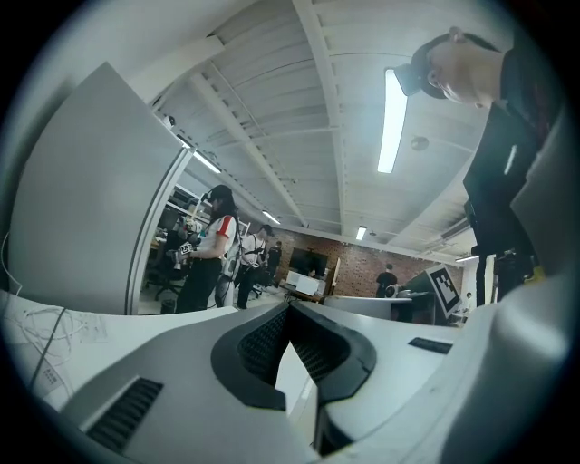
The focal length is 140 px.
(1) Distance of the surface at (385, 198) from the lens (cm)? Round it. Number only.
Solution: 247
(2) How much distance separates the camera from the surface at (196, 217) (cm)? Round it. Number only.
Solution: 305
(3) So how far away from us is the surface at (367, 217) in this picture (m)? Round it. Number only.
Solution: 3.54
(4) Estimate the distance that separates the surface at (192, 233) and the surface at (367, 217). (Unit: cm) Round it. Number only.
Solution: 401
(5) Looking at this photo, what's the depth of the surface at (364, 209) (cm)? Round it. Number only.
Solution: 321
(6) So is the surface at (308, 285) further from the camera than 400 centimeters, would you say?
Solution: no
